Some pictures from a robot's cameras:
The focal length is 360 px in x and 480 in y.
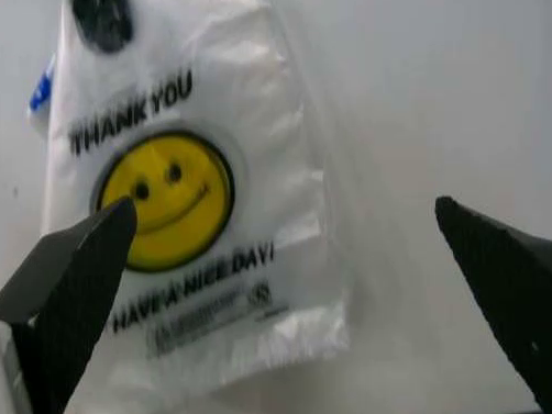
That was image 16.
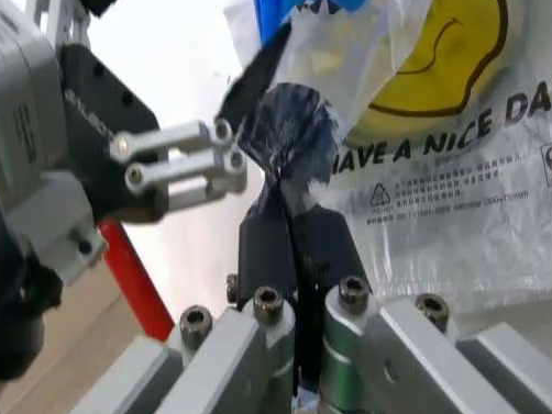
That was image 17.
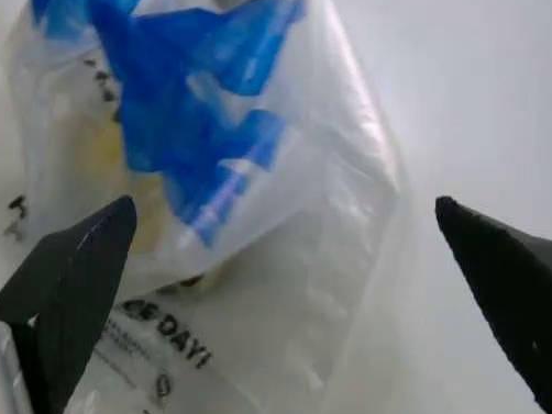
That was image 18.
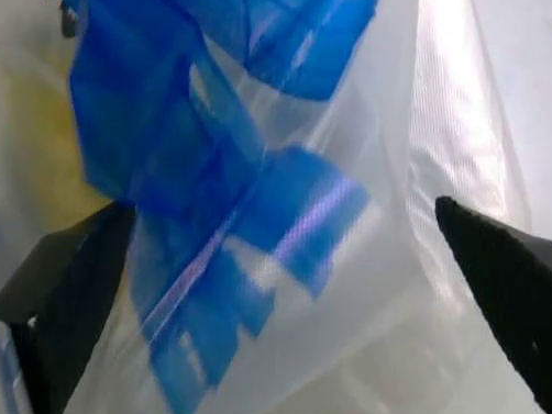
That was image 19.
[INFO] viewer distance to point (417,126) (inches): 6.8
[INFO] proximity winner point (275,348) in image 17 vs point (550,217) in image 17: point (275,348) in image 17
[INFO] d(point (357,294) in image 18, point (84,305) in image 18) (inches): 9.2
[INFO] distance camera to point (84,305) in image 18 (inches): 3.3
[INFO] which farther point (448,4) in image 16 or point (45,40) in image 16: point (45,40) in image 16
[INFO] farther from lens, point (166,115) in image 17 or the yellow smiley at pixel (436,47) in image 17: point (166,115) in image 17
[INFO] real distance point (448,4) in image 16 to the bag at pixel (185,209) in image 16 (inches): 11.3
